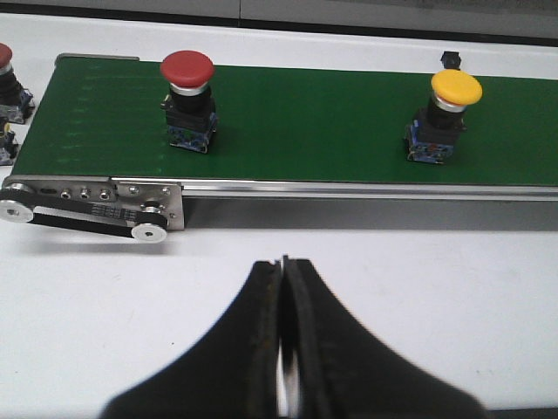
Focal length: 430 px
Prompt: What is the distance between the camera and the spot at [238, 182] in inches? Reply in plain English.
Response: About 13.6 inches from the camera.

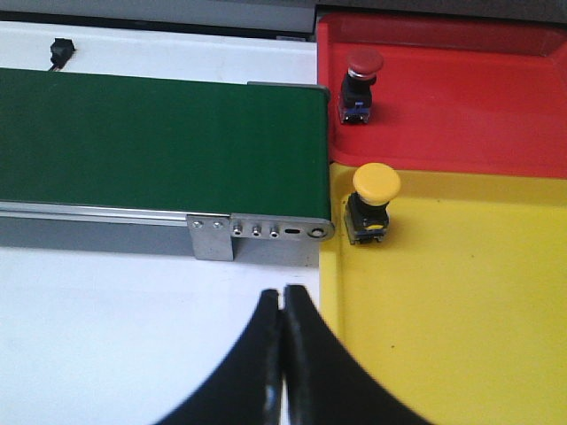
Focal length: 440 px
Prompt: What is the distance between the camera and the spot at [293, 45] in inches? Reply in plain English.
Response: About 22.3 inches from the camera.

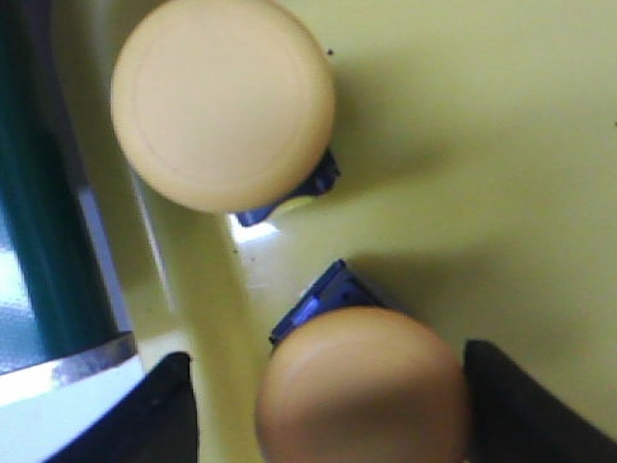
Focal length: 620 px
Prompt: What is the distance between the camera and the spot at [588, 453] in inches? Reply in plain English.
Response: About 3.0 inches from the camera.

